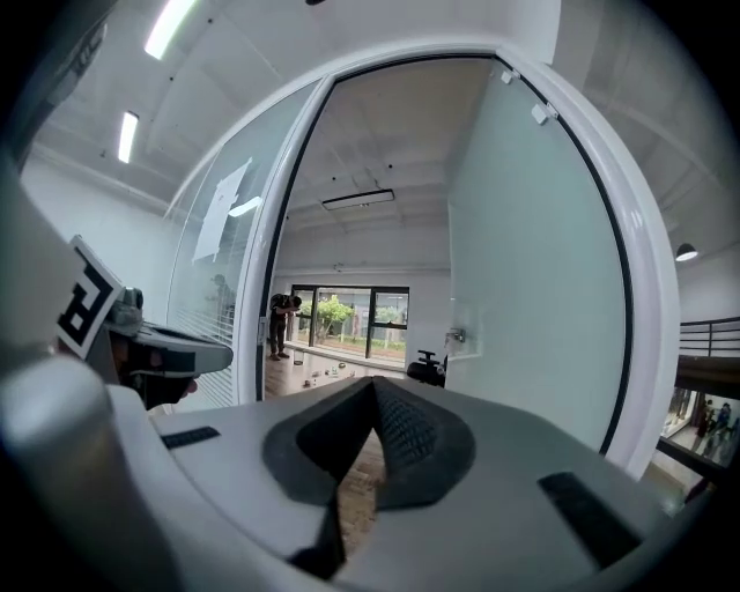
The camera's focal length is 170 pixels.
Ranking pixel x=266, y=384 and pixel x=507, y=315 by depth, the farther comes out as pixel x=266, y=384.
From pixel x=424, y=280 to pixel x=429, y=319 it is 0.83 metres.
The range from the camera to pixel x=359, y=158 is 2.35 metres.
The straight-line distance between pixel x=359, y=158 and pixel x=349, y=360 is 4.08 metres.
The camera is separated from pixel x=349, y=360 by 4.00 metres.
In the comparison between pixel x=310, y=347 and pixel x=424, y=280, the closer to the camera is pixel x=424, y=280.
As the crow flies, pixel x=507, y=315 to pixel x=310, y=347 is 4.86 metres.
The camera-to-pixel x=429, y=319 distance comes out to 3.46 metres.
